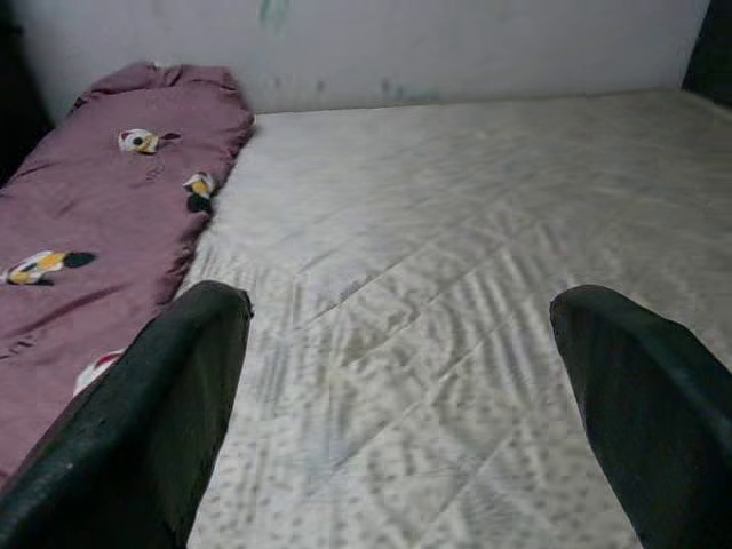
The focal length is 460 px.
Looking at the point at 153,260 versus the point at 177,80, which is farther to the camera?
the point at 177,80

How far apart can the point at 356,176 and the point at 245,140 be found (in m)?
0.356

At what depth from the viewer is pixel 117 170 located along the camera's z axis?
0.980 m

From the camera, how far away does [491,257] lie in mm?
713

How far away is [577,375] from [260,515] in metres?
0.404

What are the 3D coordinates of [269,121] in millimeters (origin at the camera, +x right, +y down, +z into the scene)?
(-266, -404, 1261)

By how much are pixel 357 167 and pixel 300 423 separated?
63.8cm

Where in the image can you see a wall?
(458, 47)

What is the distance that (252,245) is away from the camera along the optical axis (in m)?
0.779

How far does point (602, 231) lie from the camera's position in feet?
2.489

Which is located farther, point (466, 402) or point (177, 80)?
point (177, 80)

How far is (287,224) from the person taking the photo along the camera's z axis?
824mm

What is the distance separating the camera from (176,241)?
756 millimetres

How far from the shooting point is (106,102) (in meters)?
1.173

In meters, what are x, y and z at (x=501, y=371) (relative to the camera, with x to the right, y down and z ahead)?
(0.154, 0.115, 0.534)

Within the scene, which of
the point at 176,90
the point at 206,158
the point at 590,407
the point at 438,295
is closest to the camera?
the point at 590,407

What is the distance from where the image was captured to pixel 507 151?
103.0 cm
